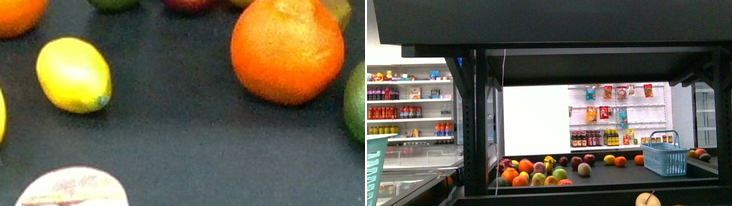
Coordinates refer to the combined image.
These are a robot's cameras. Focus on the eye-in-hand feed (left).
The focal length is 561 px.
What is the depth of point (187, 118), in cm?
50.6
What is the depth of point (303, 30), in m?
0.491
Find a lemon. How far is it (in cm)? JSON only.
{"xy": [75, 72], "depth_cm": 49.1}
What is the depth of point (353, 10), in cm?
68.4
